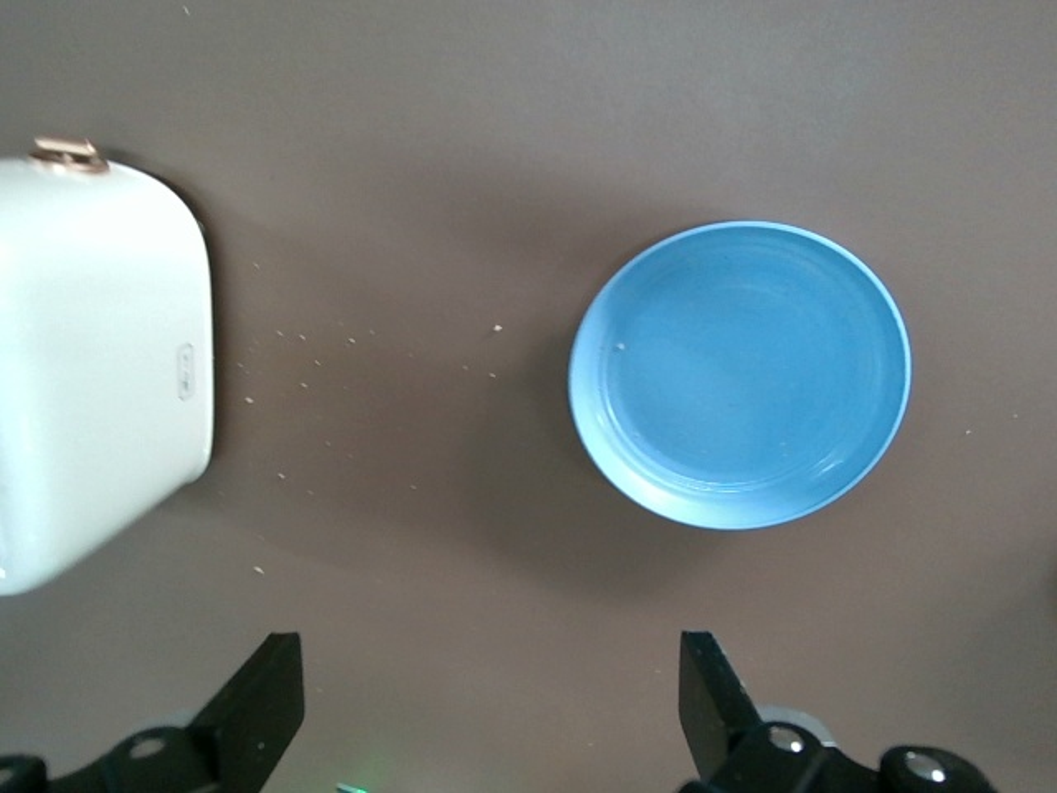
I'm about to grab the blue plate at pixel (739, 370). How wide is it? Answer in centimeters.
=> Roughly 19.6 cm
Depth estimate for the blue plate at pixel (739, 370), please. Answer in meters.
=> Roughly 0.400 m
